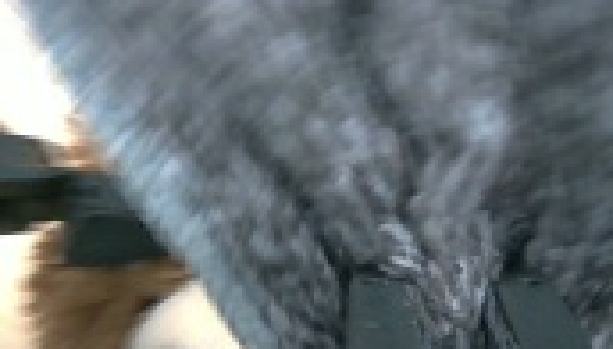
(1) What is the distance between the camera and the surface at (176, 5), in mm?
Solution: 105 mm.
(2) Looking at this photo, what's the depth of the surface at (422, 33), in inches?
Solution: 4.3 in.
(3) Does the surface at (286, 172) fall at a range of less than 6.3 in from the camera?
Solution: Yes.
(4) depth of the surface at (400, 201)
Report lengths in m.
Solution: 0.105 m.
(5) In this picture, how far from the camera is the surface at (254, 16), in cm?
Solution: 10.5 cm.
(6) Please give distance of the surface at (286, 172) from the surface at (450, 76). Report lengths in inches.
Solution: 1.0 in.
